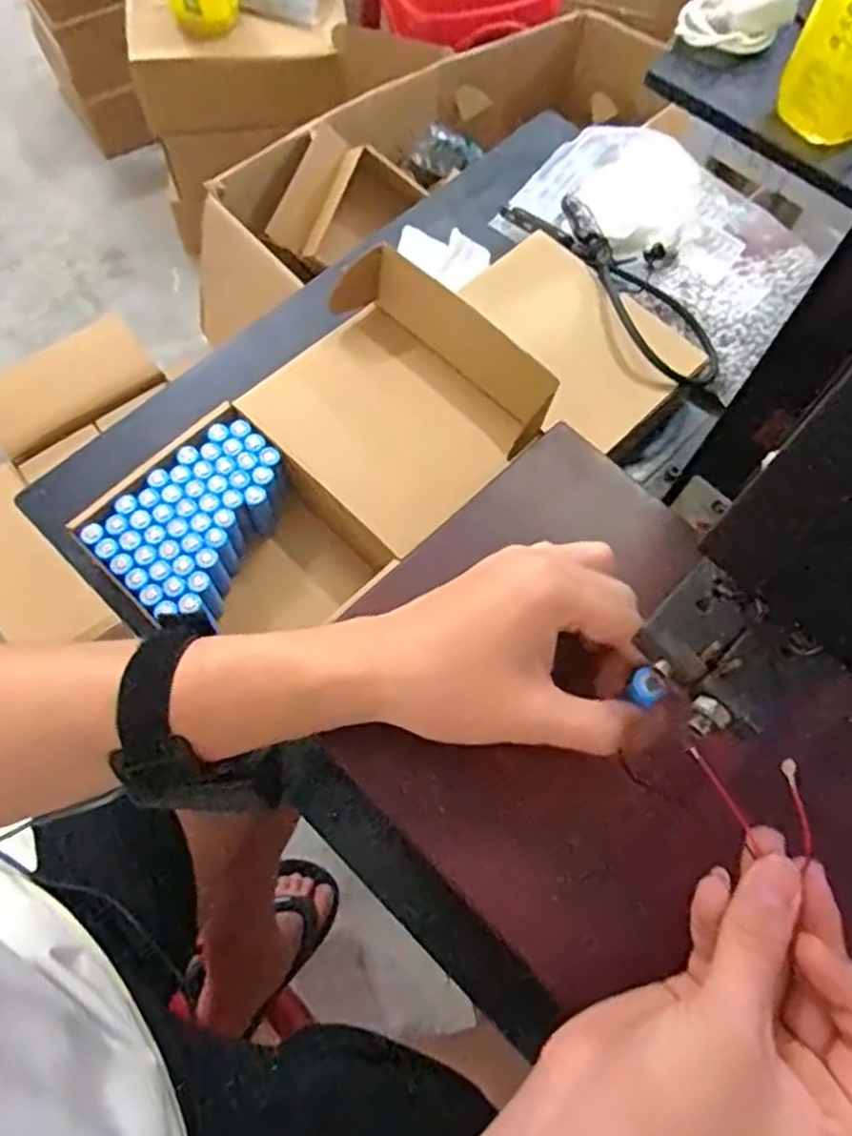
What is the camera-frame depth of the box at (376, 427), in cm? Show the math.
Opposite edges: (492, 324), (314, 525)
Actual span across the line of sight ≈ 18.6 cm
Span in the image = √((492 − 314)² + (525 − 324)²) = 268 px
Focal length ≈ 750 px
Depth = focal length × actual span / span in the image = 750 × 18.6 / 268 = 52.1 cm
